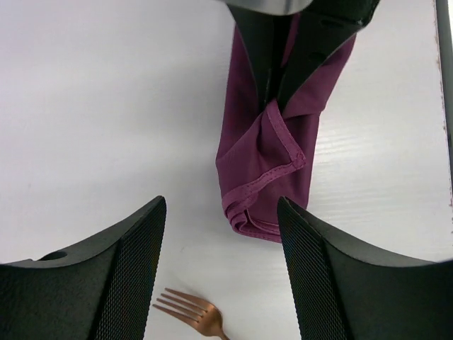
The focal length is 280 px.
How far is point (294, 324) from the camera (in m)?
0.23
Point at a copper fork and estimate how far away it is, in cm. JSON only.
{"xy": [195, 312], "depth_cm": 23.4}
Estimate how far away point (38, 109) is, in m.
0.25
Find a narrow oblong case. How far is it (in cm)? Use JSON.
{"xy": [265, 163], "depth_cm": 17.8}
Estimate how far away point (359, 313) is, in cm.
6.4
